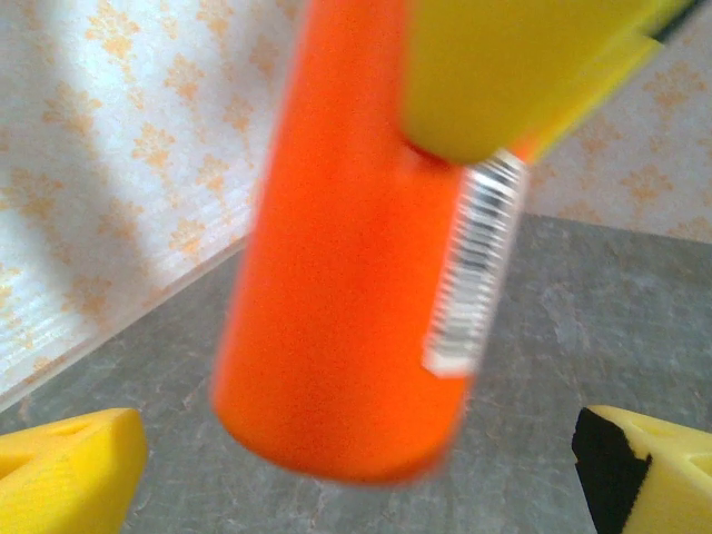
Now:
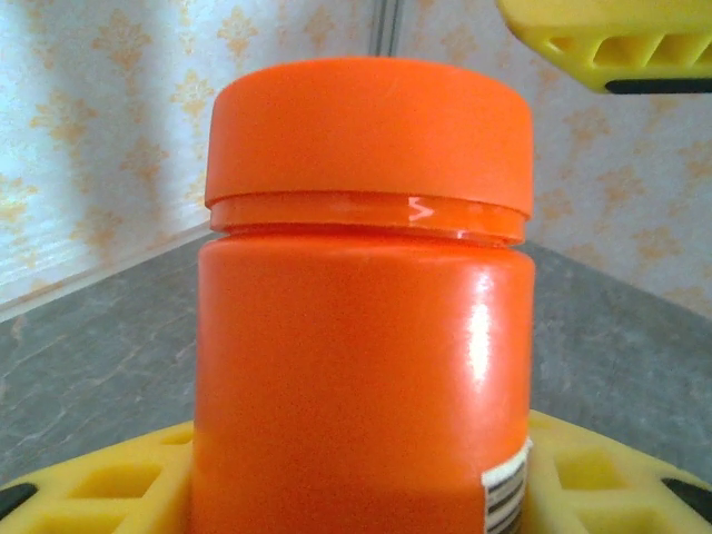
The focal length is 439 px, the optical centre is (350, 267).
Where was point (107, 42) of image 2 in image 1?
[58, 114]
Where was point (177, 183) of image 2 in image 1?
[158, 234]
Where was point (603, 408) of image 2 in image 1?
[629, 359]
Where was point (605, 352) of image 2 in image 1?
[619, 302]
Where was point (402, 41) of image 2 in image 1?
hidden
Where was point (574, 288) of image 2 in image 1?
[574, 247]
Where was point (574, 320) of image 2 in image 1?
[580, 278]
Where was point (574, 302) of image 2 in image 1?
[577, 260]
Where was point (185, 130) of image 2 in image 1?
[154, 182]
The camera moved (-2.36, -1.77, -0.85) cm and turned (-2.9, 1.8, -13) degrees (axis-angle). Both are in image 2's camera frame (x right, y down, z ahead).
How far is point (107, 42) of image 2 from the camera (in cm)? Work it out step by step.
In image 1: (58, 114)
Lens distortion: small
Corrected for the turn = (58, 114) rotated by (2.9, -1.8, 13) degrees = (77, 19)
Disparity in x = 77 − 107 = -30 px
Pixels from centre = 77 − 350 = -273 px
Depth = (focal length × move right − pixels from centre × move ahead) ÷ disparity = (439 × (-2.36) − (-273) × (-0.85)) ÷ (-30) = (-1036.04 − 232.05) ÷ (-30) = -1268.09 ÷ (-30) = 42.3 cm
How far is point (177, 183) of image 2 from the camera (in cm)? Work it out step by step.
In image 1: (158, 234)
Lens distortion: small
Corrected for the turn = (158, 234) rotated by (2.9, -1.8, 13) degrees = (155, 166)
Disparity in x = 155 − 177 = -22 px
Pixels from centre = 155 − 350 = -195 px
Depth = (focal length × move right − pixels from centre × move ahead) ÷ disparity = (439 × (-2.36) − (-195) × (-0.85)) ÷ (-22) = (-1036.04 − 165.75) ÷ (-22) = -1201.79 ÷ (-22) = 54.6 cm
